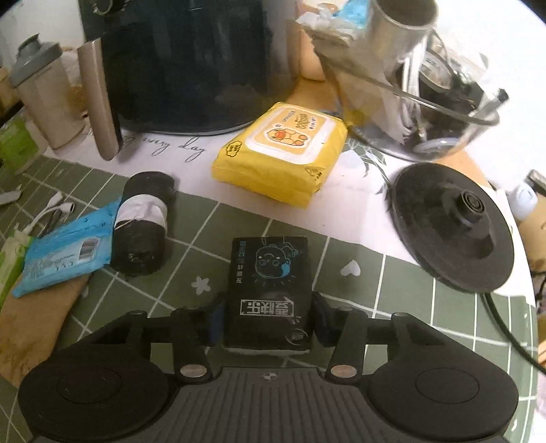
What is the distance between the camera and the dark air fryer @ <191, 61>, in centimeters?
Its depth is about 19.3 centimeters.
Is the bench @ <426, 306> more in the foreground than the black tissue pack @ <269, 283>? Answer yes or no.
No
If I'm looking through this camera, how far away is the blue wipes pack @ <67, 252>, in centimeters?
The blue wipes pack @ <67, 252> sits about 15.7 centimeters away.
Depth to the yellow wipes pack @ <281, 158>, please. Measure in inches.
The camera is 7.7 inches from the yellow wipes pack @ <281, 158>.
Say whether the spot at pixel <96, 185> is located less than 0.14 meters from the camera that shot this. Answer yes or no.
No
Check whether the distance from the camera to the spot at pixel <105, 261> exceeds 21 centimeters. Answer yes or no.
No
